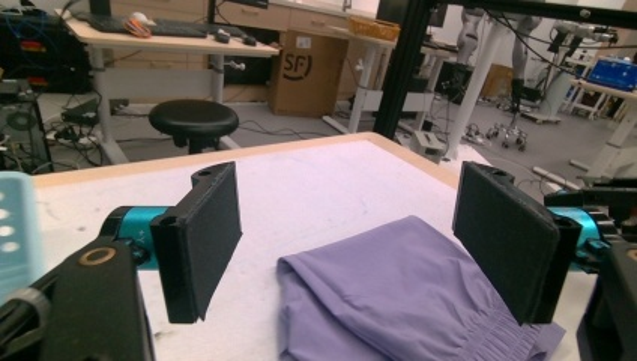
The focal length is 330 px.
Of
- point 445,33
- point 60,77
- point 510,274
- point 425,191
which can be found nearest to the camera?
point 510,274

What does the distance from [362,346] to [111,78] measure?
1811 mm

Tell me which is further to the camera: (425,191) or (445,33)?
(445,33)

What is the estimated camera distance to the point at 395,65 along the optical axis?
1.445 m

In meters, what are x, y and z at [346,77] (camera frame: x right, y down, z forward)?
(0.249, -0.923, 2.931)

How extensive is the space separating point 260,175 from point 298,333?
271 mm

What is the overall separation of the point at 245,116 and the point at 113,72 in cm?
107.3

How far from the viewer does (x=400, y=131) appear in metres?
2.713

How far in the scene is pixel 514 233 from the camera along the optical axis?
78mm

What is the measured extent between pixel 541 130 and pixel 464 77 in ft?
8.667

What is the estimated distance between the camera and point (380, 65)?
2447 mm

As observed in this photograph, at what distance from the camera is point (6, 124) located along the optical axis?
1.260m

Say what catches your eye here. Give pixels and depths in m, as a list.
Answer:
- garment [406,300]: 0.298 m

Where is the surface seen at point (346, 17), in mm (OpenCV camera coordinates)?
(244, -1435, 2865)

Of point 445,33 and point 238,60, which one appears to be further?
point 445,33

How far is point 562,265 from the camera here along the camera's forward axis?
0.069m

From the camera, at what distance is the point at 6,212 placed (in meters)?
0.252

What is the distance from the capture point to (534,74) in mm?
4381
